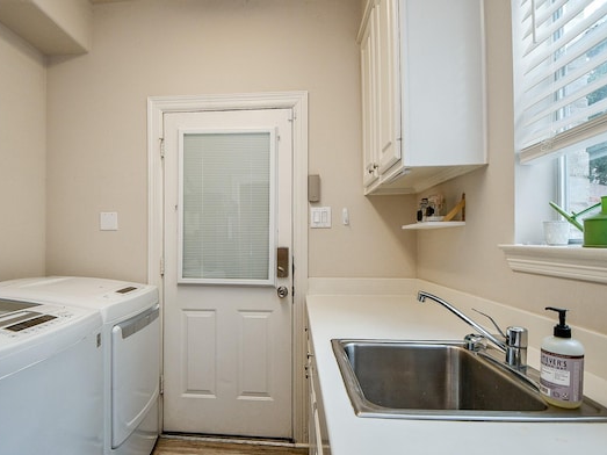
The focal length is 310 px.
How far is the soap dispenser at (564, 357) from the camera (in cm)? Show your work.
Opposite edges: (564, 308), (559, 407)
Real size ≈ 19.7 cm
Size in the image = √((564 - 559)² + (407 - 308)²) = 99 px
Depth = focal length · real size / size in the image = 310 · 19.7 / 99 = 61.7 cm
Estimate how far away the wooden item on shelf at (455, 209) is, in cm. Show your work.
Opposite edges: (465, 194), (443, 221)
Real size ≈ 15.2 cm
Size in the image = √((465 - 443)² + (221 - 194)²) = 35 px
Depth = focal length · real size / size in the image = 310 · 15.2 / 35 = 134.6 cm
